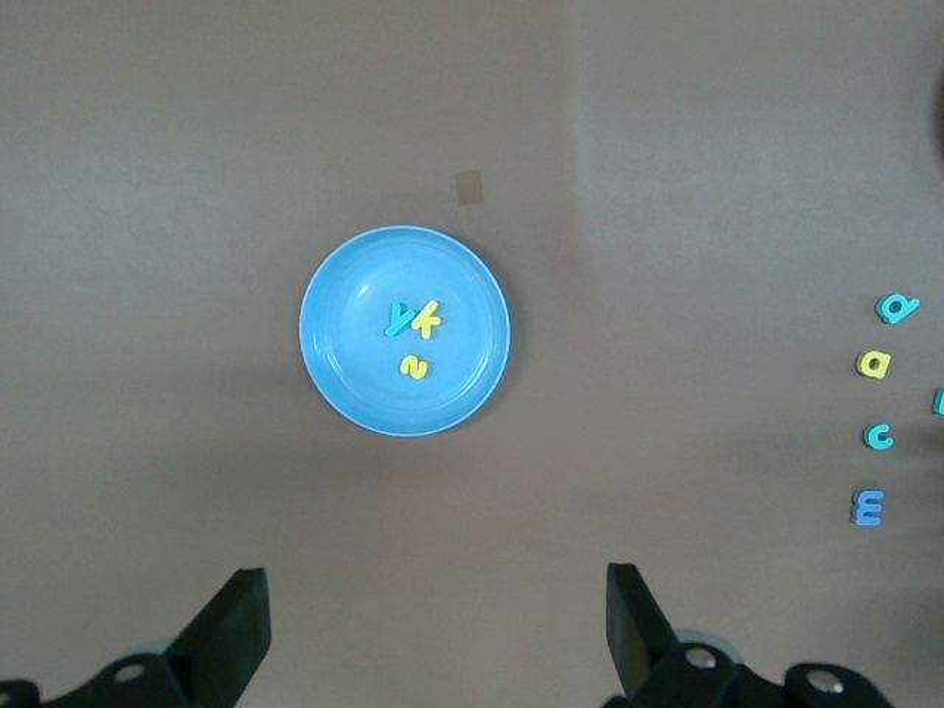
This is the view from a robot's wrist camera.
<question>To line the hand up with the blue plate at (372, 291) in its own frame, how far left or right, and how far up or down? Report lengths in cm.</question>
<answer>Left by 9.0 centimeters, then up by 9.4 centimeters</answer>
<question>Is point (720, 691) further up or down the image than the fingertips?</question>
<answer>Down</answer>
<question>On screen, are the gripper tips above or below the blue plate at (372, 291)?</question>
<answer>Below</answer>
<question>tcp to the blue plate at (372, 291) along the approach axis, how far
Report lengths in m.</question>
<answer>0.391 meters</answer>
